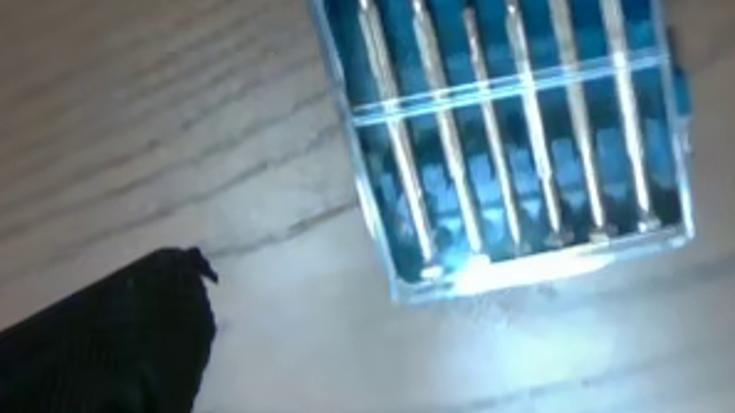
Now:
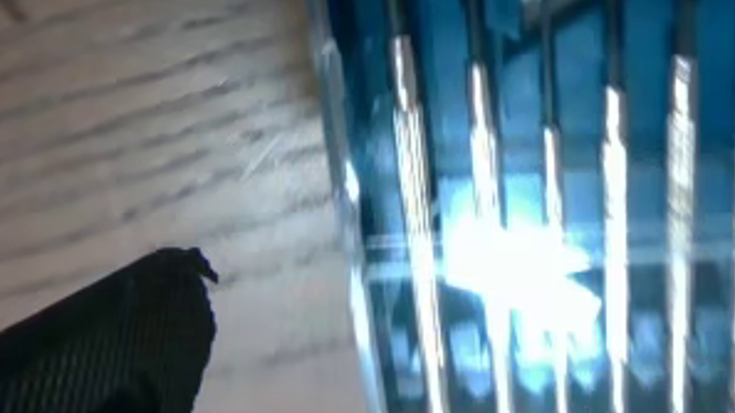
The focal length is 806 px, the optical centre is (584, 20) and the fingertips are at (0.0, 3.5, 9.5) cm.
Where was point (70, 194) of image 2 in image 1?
[146, 113]
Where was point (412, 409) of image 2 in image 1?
[406, 242]
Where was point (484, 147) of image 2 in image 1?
[424, 26]
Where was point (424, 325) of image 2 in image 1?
[404, 173]
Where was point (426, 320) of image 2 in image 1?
[406, 169]
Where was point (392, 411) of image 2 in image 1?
[392, 246]
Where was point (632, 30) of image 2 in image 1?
out of view
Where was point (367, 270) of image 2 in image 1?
[357, 134]
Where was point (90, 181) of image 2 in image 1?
[158, 102]
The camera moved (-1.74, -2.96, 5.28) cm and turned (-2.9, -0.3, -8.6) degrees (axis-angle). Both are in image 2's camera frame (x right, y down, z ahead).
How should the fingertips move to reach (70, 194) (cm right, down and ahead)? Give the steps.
Match in image 1: (146, 113)
Lens distortion: small
With the camera's turn undone = (146, 113) rotated by (2.9, 0.3, 8.6) degrees = (147, 6)
Disparity in y = 6 - 194 = -188 px
Pixels from centre = 6 - 20 = -14 px
Depth = (focal length · move down - pixels from centre · move ahead) / disparity = (806 · (-2.96) - (-14) · 5.28) / (-188) = (-2385.76 - (-73.92)) / (-188) = -2311.84 / (-188) = 12.3 cm
Right of the camera = (x - centre x) · depth / focal length = (70 - 584) · 12.3 / 806 = -7.8 cm
Down from the camera = (y - centre y) · depth / focal length = (194 - 20) · 12.3 / 806 = 2.7 cm
From the fingertips = (right, down, depth) - fingertips = (-7.8, 2.7, 12.3) - (0.0, 3.5, 9.5) = (-7.8, -0.8, 2.8) cm
Would closing now pinch that exact spot? no
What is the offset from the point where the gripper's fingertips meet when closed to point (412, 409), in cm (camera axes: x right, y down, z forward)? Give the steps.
Match in image 1: (406, 242)
Lens distortion: small
With the camera's turn undone = (406, 242) rotated by (2.9, 0.3, 8.6) degrees = (385, 170)
Disparity in y = 170 - 409 = -239 px
Pixels from centre = 170 - 20 = 150 px
Depth = (focal length · move down - pixels from centre · move ahead) / disparity = (806 · (-2.96) - 150 · 5.28) / (-239) = (-2385.76 - 792) / (-239) = -3177.76 / (-239) = 13.3 cm
Right of the camera = (x - centre x) · depth / focal length = (412 - 584) · 13.3 / 806 = -2.8 cm
Down from the camera = (y - centre y) · depth / focal length = (409 - 20) · 13.3 / 806 = 6.4 cm
From the fingertips = (right, down, depth) - fingertips = (-2.8, 6.4, 13.3) - (0.0, 3.5, 9.5) = (-2.8, 2.9, 3.8) cm
Would closing now pinch that exact spot? no
